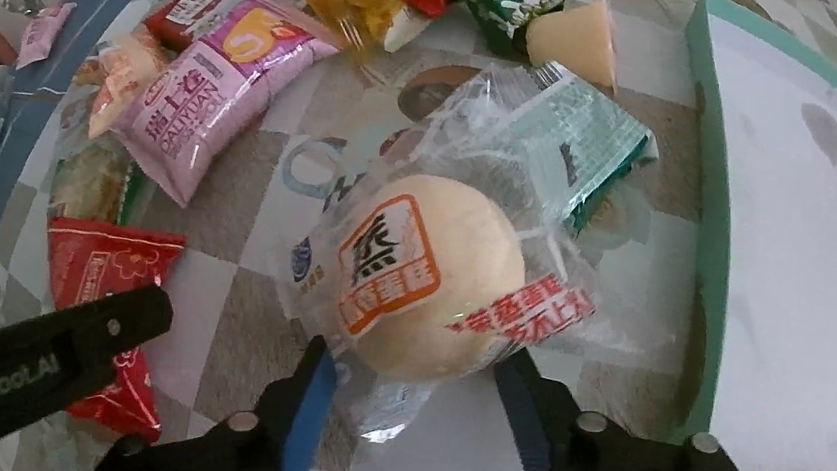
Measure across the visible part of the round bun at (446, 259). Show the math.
Physical size ≈ 4.8 cm
Endpoints: (431, 379), (456, 181)
Apparent size = sqrt((456 - 431)^2 + (379 - 181)^2) = 200 px
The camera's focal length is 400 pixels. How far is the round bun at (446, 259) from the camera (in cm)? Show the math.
Depth = focal length * physical size / apparent size = 400 * 4.8 / 200 = 9.6 cm
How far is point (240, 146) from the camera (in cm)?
16.8
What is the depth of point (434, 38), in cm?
17.7
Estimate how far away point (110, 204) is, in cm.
15.2
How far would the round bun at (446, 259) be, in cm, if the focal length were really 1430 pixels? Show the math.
Depth = focal length * physical size / apparent size = 1430 * 4.8 / 200 = 34.3 cm
